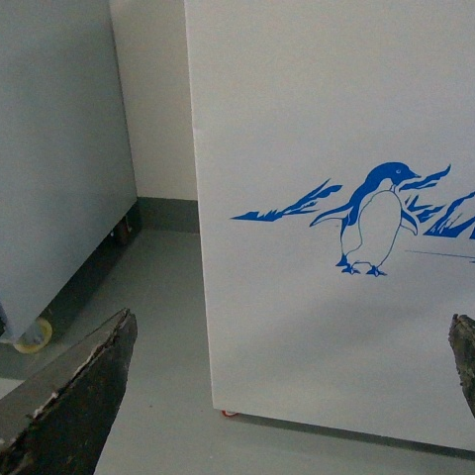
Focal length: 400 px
### Which way is the fridge at <386, 142> from the fingertips, left or right, and how far in m?
right: 0.106 m

### How far should I advance the hand so its fingertips are level with the fridge at <386, 142> in m?
about 0.268 m

